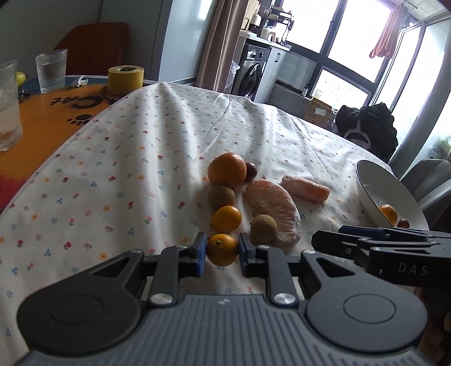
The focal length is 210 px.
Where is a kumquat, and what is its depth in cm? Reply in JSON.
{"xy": [227, 220], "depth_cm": 18.8}
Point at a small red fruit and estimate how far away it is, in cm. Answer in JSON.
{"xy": [250, 171], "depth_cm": 24.9}
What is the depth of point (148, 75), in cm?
82.9
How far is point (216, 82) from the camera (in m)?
1.165
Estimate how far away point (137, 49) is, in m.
0.763
